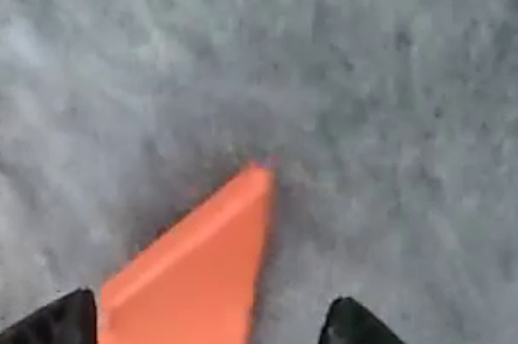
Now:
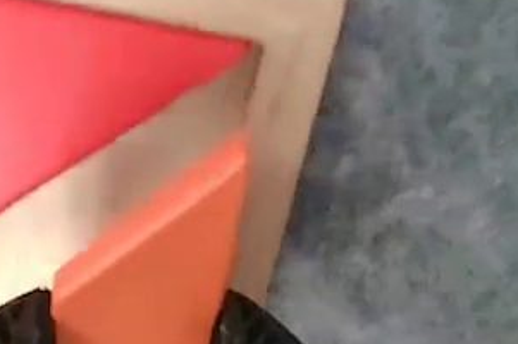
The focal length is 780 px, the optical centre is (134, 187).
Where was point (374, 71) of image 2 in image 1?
[9, 191]
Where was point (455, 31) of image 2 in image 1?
[76, 159]
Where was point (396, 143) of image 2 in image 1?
[39, 257]
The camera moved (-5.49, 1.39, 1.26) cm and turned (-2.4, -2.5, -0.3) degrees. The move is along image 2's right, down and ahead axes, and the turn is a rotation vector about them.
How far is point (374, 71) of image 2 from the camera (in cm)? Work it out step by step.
Match in image 1: (9, 191)
Lens distortion: small
Without the rotation = (9, 191) rotated by (2.4, 2.5, 0.3) degrees = (44, 158)
Shift in x = 44 - 374 = -330 px
Pixels from centre = 44 - 134 = -90 px
Depth = (focal length × move right - pixels from centre × move ahead) / shift = (780 × (-5.49) - (-90) × 1.26) / (-330) = (-4282.2 - (-113.4)) / (-330) = -4168.8 / (-330) = 12.6 cm
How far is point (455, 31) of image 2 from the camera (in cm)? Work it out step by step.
Match in image 1: (76, 159)
Lens distortion: small
Without the rotation = (76, 159) rotated by (2.4, 2.5, 0.3) degrees = (110, 126)
Shift in x = 110 - 455 = -345 px
Pixels from centre = 110 - 134 = -24 px
Depth = (focal length × move right - pixels from centre × move ahead) / shift = (780 × (-5.49) - (-24) × 1.26) / (-345) = (-4282.2 - (-30.24)) / (-345) = -4251.96 / (-345) = 12.3 cm
